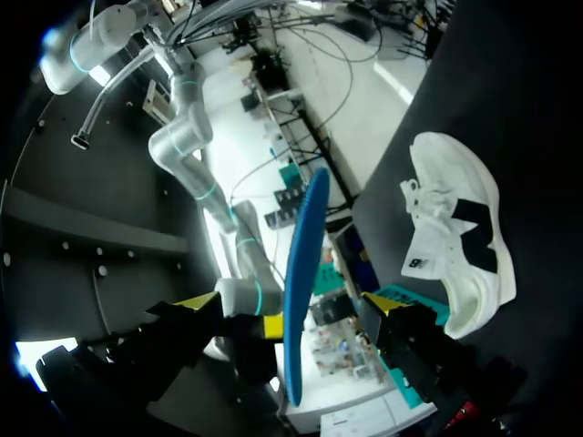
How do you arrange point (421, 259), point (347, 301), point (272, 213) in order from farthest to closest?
point (272, 213), point (347, 301), point (421, 259)

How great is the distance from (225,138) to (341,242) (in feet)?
10.510

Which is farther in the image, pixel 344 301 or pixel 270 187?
pixel 270 187

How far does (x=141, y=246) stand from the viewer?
1.866 meters

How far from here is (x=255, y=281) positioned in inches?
17.57

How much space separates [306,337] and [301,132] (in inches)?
151.45

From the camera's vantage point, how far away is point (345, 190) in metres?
3.246

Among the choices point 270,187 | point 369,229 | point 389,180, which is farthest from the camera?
point 270,187

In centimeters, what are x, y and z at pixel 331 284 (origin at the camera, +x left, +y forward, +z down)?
(-57.8, 273.5, 91.2)

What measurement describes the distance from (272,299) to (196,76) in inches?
30.33

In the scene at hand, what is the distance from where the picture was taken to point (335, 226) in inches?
106.53

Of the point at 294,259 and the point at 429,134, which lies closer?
the point at 294,259

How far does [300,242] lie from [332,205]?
3.198m

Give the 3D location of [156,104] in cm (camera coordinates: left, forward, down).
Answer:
(237.8, 224.0, -208.4)

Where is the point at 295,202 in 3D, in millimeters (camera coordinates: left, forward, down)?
(-49, 2905, -315)

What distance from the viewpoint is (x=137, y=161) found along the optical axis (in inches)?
99.06

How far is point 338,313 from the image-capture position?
98.90 inches

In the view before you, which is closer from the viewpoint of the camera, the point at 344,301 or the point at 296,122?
the point at 344,301

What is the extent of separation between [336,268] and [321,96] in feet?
8.540

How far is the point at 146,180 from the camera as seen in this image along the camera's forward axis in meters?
2.701

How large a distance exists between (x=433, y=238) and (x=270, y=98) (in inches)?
156.79

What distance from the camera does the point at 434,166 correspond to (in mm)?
195

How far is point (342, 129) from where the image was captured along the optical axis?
2.334m
